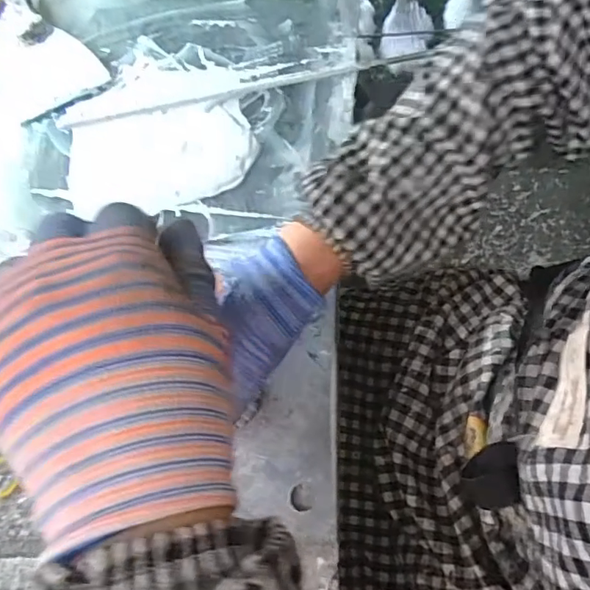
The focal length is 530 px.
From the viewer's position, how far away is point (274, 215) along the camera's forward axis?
0.453 m

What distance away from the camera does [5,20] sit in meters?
0.547

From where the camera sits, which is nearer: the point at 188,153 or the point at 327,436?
the point at 327,436

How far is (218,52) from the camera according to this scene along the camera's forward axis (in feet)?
1.735

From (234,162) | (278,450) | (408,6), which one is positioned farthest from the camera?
(408,6)

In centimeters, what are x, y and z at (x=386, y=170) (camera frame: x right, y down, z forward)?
(5.7, -7.6, 32.4)

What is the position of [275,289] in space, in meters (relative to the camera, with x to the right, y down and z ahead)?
(-0.011, -0.003, 0.322)

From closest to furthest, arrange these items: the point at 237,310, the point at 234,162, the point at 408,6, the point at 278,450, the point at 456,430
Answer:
the point at 237,310, the point at 278,450, the point at 456,430, the point at 234,162, the point at 408,6

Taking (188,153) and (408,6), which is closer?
(188,153)

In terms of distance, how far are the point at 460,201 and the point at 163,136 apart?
0.284m

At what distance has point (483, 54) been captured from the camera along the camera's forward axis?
1.024ft

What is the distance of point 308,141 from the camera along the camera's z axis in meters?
0.480

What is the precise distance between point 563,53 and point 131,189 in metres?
0.351

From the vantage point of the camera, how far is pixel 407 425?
43.9 cm

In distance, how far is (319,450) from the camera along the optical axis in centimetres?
37.8

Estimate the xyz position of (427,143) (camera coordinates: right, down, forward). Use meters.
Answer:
(0.084, -0.094, 0.330)

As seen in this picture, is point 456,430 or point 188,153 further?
point 188,153

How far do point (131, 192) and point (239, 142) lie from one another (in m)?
0.106

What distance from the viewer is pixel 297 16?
21.02 inches

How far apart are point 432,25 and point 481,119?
989mm

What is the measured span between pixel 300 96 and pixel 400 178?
21.4 centimetres

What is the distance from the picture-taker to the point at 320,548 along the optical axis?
0.358m
